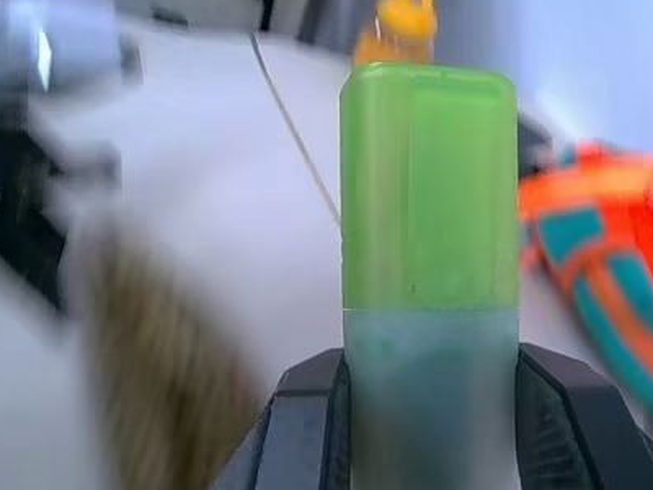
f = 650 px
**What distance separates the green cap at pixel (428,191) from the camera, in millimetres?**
It's roughly 88 millimetres from the lens.

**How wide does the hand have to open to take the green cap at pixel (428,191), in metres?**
I'd estimate 0.025 metres.

